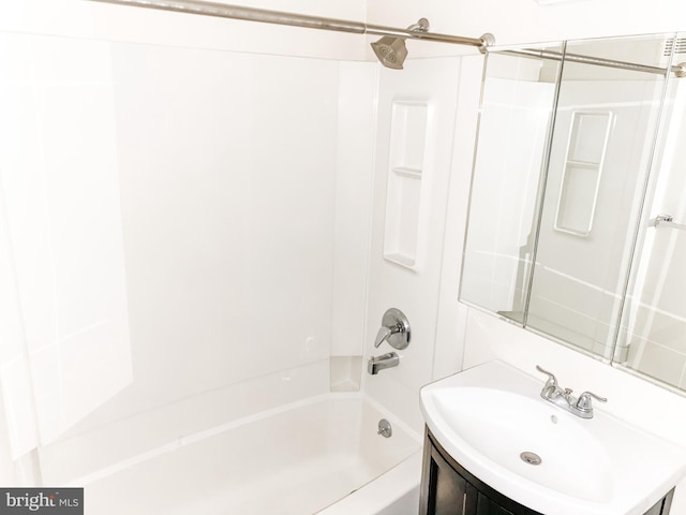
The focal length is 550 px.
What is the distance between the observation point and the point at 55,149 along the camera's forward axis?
1.57 metres

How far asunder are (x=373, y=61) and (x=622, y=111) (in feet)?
3.22

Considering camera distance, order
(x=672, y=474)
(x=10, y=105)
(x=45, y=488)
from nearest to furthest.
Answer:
1. (x=672, y=474)
2. (x=10, y=105)
3. (x=45, y=488)

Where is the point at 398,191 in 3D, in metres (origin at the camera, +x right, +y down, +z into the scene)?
(0.20, -0.24, 2.02)

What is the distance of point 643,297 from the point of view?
1.35 metres

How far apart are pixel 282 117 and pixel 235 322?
0.77 metres

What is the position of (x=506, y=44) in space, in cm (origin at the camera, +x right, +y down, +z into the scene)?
(46, -60, 156)

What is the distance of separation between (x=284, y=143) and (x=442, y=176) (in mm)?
580

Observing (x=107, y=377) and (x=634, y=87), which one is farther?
(x=107, y=377)

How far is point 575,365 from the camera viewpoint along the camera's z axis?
4.91 ft

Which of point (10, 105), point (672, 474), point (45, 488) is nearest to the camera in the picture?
point (672, 474)

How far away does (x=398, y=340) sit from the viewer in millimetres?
2072

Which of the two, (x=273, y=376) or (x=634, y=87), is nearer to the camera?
(x=634, y=87)

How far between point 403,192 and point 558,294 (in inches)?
27.6

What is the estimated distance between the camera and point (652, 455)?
4.22 feet

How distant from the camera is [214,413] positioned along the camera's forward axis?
2.08 m

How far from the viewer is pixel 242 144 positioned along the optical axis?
1.89 m

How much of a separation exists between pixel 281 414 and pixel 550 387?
113cm

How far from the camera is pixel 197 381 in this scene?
2.01 meters

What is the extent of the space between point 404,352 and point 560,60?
3.70 feet

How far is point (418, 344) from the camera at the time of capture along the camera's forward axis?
2.00 meters

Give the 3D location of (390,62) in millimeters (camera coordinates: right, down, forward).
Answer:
(143, -582, 1641)
